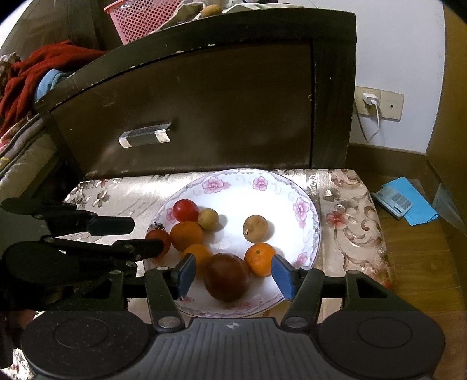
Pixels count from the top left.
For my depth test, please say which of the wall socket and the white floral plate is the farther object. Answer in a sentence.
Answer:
My answer is the wall socket.
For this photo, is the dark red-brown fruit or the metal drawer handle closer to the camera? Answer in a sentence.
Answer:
The closer one is the dark red-brown fruit.
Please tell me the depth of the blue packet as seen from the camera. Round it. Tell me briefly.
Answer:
Maybe 0.52 meters.
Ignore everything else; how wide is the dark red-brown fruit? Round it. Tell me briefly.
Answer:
Best guess: 0.04 meters.
